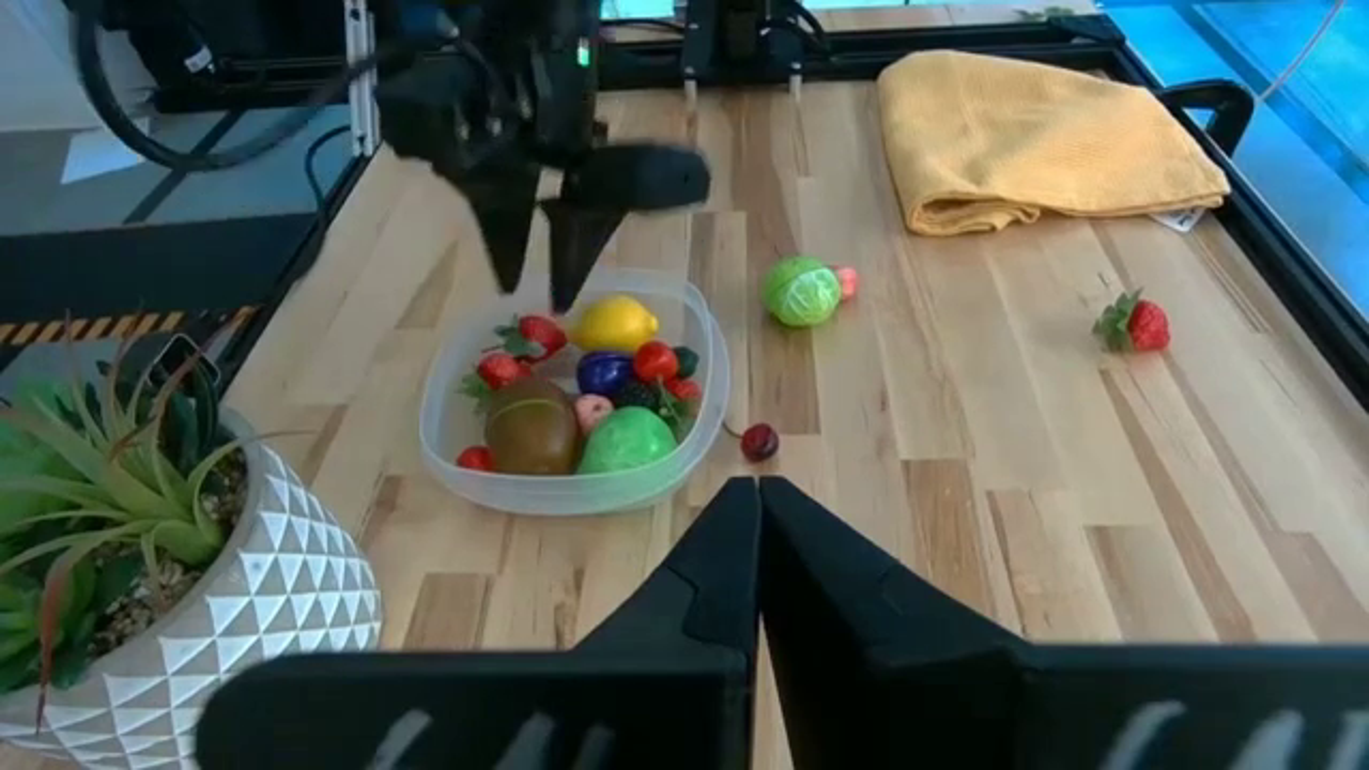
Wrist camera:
Which is nearer to the camera, would you say: the yellow cloth near column 1019, row 137 or the strawberry near column 1128, row 328?
(a) the yellow cloth (b) the strawberry
(b)
is the green ball near column 801, row 298 over 3 inches wide
(a) Yes (b) No
(b)
Tell me the distance between the strawberry near column 1128, row 328 and the small dark red fruit near column 758, row 439.
(a) 4.6 inches (b) 2.2 inches (c) 9.7 inches (d) 1.1 inches
(c)
